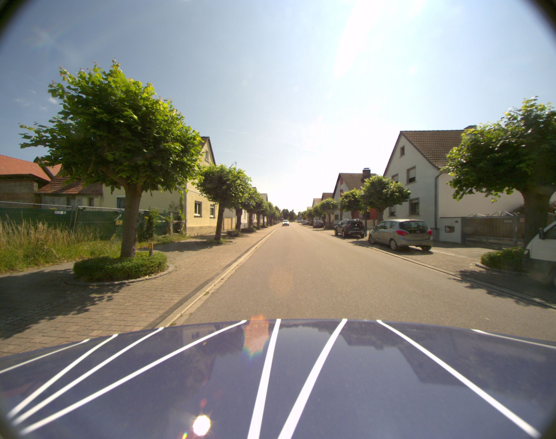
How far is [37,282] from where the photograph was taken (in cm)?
493

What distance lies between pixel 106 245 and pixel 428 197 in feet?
65.4

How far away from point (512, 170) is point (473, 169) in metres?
0.87

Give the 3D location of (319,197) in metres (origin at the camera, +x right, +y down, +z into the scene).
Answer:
(14.94, -8.82, 72.96)

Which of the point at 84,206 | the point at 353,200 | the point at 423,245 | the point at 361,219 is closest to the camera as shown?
the point at 423,245

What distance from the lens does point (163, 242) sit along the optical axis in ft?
38.9

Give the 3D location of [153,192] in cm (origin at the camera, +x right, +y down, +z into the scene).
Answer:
(-363, -85, 563)

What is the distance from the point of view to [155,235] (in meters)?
11.9

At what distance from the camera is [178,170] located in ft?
17.8

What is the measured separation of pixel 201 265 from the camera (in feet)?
23.3

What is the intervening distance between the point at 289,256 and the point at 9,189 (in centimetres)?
2275

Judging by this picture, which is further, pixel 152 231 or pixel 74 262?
pixel 152 231

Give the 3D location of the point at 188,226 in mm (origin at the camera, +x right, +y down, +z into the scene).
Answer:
(-7073, 337, 15152)

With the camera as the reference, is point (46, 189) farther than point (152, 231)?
Yes

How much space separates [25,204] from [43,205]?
3.57 ft

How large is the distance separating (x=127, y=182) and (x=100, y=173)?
651mm

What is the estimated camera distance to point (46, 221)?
22.6 feet

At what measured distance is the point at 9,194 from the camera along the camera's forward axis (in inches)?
599

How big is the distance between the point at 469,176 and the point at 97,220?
46.5ft

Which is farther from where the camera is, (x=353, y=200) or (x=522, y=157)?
(x=353, y=200)

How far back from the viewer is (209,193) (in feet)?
38.2

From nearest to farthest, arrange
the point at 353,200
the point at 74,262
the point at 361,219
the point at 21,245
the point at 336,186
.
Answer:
the point at 21,245, the point at 74,262, the point at 353,200, the point at 361,219, the point at 336,186

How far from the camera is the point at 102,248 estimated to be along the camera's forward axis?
7.60 m
